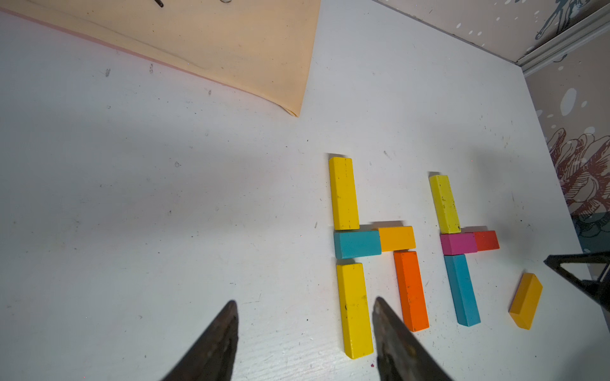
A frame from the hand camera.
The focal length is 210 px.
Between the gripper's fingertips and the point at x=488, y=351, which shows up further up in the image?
The gripper's fingertips.

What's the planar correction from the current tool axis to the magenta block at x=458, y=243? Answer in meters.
0.239 m to the right / 0.134 m down.

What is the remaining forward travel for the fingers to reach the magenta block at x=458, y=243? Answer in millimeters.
195 mm.

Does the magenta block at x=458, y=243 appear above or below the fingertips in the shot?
Above.

